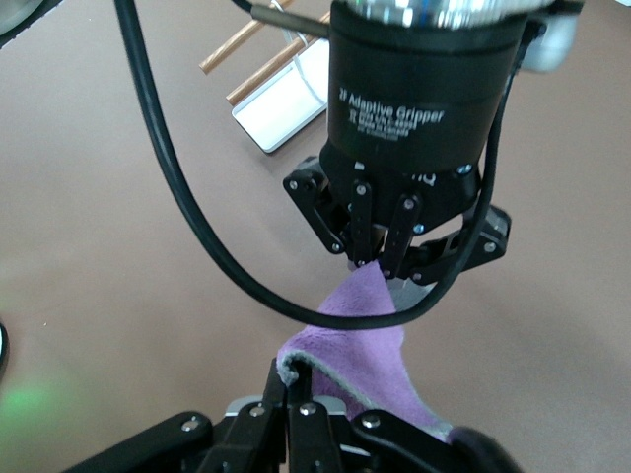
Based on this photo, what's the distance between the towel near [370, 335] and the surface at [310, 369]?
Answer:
Measured in 3D, the distance from the towel near [370, 335] to the surface at [310, 369] is 1.8 inches.
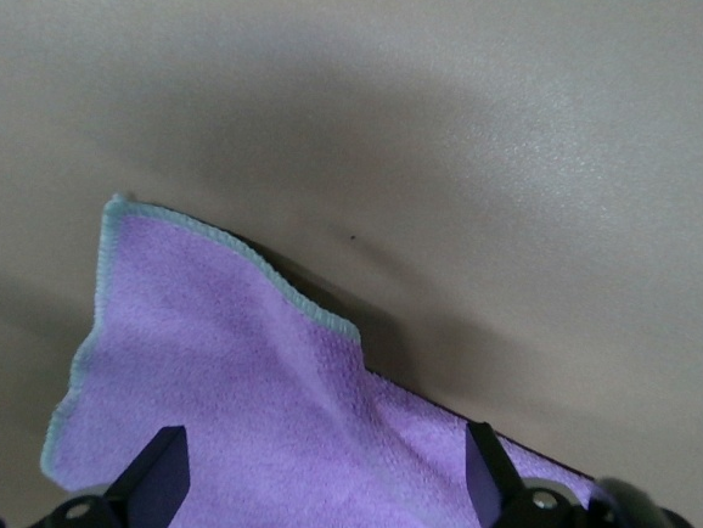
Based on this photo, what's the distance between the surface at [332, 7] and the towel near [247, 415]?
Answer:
Measured in 3D, the distance from the surface at [332, 7] to the towel near [247, 415] is 5.8 inches.
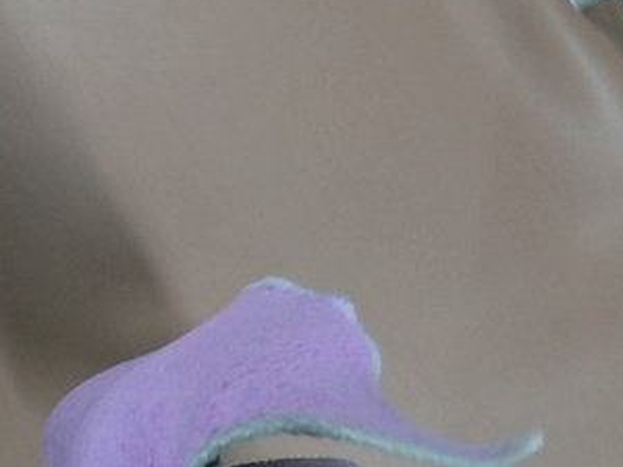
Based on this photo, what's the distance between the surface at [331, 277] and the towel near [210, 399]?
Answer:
Measured in 3D, the distance from the surface at [331, 277] to the towel near [210, 399] is 13.7 inches.
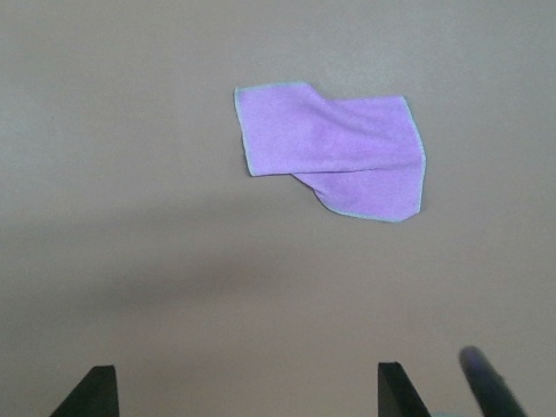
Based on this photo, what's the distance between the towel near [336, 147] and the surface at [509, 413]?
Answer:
Measured in 3D, the distance from the towel near [336, 147] to the surface at [509, 413] is 19.5 inches.
